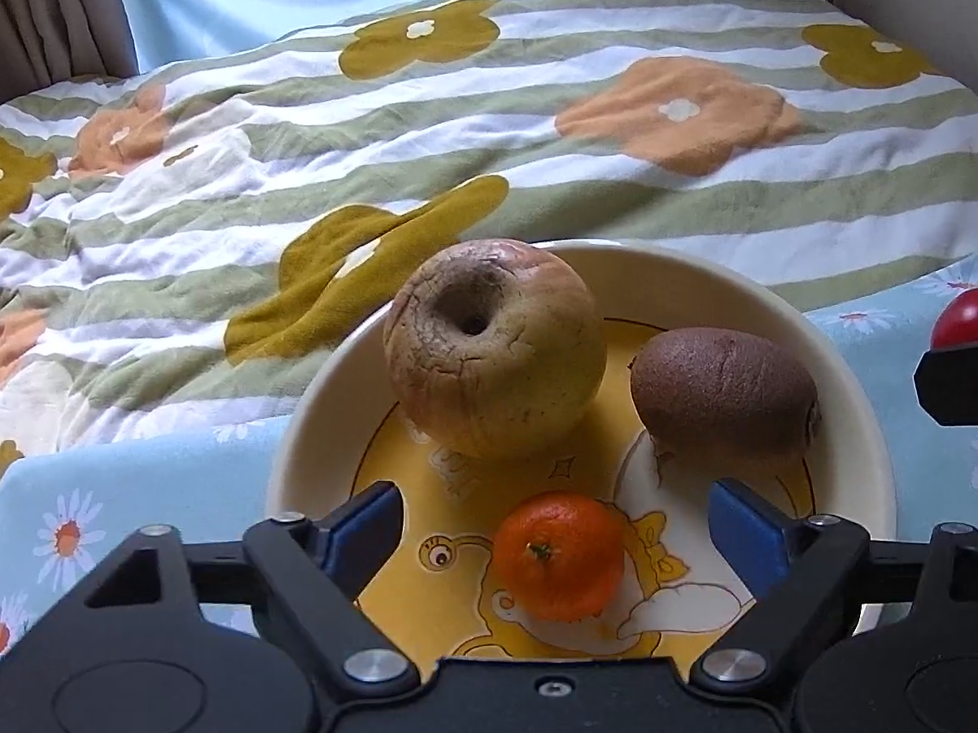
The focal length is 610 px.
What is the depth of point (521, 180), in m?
0.58
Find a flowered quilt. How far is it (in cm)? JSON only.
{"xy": [155, 254], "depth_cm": 62.8}
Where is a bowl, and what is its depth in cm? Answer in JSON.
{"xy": [435, 599], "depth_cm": 18.4}
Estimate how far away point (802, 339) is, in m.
0.20
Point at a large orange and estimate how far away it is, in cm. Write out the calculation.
Position in the image: (557, 551)
Endpoints: (492, 556), (623, 556)
Size in the image = 623 - 492 = 131 px
Physical size ~ 3.8 cm
Depth = focal length * physical size / size in the image = 610 * 3.8 / 131 = 17.7 cm
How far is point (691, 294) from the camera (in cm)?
22.7
